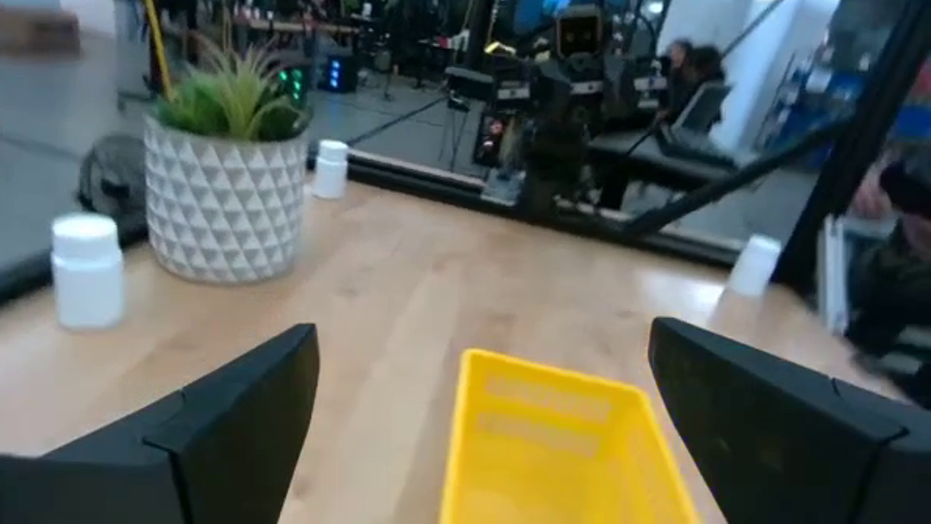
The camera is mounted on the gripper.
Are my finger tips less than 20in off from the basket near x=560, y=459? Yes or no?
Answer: yes
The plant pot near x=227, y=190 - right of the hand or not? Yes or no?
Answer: no
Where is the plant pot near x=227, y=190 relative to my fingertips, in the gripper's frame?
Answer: 6.8in left; 1.4in down; 11.3in forward
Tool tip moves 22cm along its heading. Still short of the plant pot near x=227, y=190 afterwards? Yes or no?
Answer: yes
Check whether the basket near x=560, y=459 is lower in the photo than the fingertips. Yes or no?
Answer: yes
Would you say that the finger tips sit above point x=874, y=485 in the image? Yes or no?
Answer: yes
